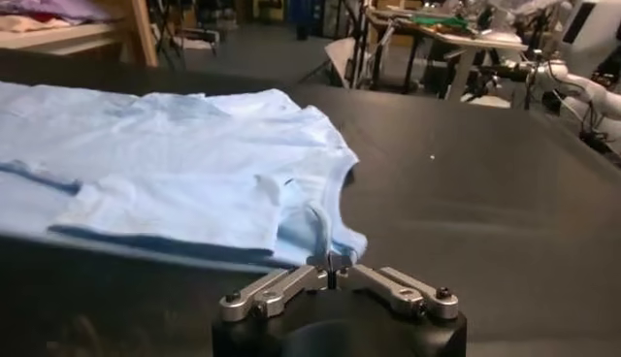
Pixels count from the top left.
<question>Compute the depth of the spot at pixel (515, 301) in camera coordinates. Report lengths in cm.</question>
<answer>22.8 centimetres.</answer>
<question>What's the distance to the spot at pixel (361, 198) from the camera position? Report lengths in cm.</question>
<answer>31.9 centimetres.</answer>
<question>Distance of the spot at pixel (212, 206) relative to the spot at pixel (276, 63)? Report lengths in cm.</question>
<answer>394.9 centimetres.</answer>
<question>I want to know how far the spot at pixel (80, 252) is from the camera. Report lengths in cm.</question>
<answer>23.5 centimetres.</answer>
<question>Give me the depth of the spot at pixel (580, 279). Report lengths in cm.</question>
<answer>25.0 centimetres.</answer>
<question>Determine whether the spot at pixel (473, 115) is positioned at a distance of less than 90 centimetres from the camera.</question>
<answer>Yes.</answer>
